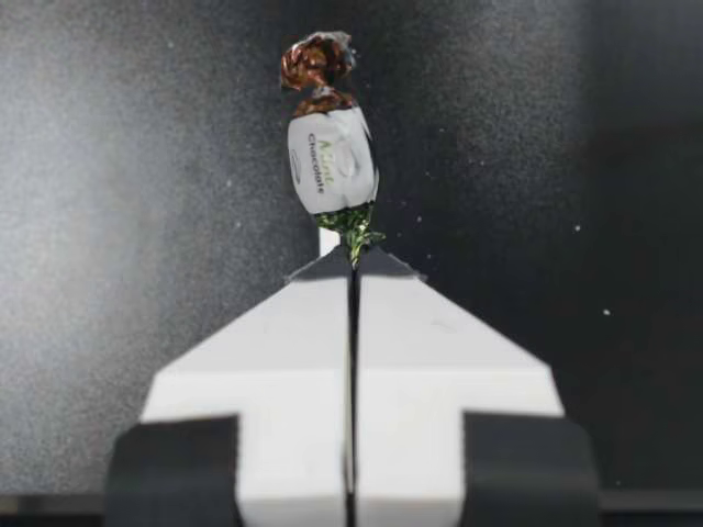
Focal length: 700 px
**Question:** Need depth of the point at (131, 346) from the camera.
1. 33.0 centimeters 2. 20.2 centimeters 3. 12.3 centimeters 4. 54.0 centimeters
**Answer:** 1

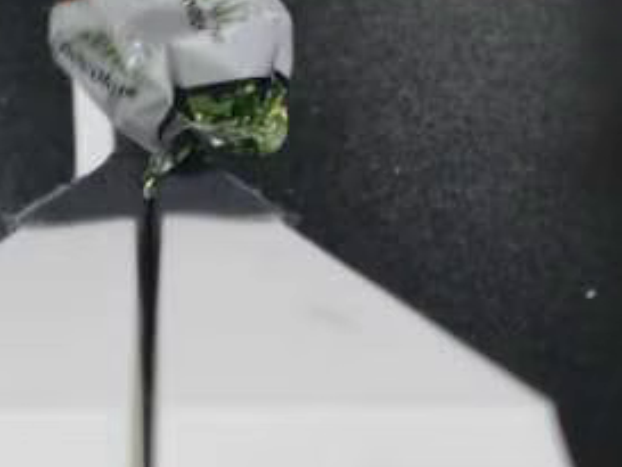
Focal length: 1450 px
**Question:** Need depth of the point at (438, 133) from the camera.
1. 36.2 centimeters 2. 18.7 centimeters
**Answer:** 1

